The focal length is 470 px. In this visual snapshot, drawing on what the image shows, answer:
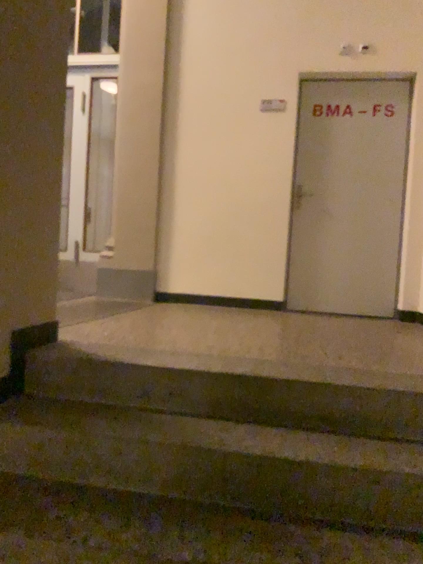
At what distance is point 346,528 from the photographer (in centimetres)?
129

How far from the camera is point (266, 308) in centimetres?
413

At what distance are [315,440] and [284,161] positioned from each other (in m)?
2.97

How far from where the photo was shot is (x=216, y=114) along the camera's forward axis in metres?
4.13

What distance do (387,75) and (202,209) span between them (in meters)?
1.87

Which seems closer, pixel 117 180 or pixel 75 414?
pixel 75 414

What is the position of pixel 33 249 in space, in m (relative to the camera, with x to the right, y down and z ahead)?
(-0.69, -0.10, 1.85)

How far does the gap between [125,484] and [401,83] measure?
3.82 metres

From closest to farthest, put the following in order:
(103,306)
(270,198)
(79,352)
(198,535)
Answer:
(198,535) < (79,352) < (103,306) < (270,198)

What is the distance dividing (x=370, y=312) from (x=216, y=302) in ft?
4.34

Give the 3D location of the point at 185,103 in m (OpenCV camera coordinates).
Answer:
(-0.23, -1.52, 4.18)

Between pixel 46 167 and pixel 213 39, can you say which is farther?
pixel 213 39

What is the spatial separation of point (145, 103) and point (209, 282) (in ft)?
5.43

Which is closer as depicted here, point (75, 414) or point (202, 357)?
point (75, 414)

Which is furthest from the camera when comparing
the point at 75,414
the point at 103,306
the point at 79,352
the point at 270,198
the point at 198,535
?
the point at 270,198

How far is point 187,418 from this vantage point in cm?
161

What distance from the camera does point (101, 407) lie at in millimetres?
1642

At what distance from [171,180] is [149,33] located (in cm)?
129

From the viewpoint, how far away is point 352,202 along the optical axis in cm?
405

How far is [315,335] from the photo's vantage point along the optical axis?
2631 mm

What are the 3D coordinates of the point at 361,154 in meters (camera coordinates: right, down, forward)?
(1.28, -1.03, 4.03)

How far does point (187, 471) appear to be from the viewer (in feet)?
4.70

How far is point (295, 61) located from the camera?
400cm
